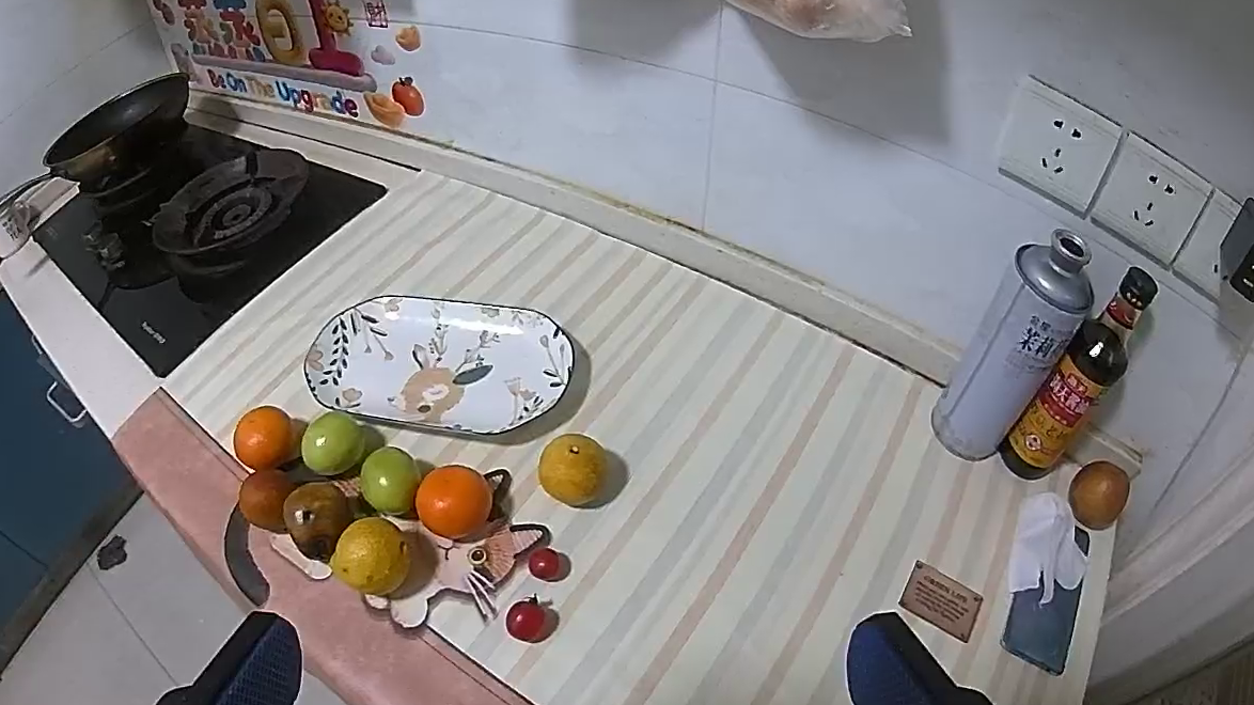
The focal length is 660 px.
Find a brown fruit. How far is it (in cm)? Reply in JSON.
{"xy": [1099, 495], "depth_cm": 48.4}
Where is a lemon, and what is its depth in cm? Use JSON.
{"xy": [371, 555], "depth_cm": 48.7}
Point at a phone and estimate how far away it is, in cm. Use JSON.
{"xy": [1046, 612], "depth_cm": 46.5}
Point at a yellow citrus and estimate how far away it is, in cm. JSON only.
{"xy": [574, 470], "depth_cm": 52.9}
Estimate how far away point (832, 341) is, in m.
0.662
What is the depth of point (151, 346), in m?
0.710
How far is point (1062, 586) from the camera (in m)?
0.449
